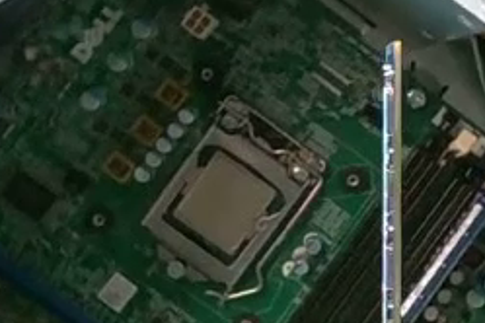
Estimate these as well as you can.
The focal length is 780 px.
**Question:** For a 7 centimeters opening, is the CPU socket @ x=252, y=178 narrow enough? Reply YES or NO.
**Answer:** YES

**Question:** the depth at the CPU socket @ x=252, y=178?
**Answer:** 31.7 centimeters

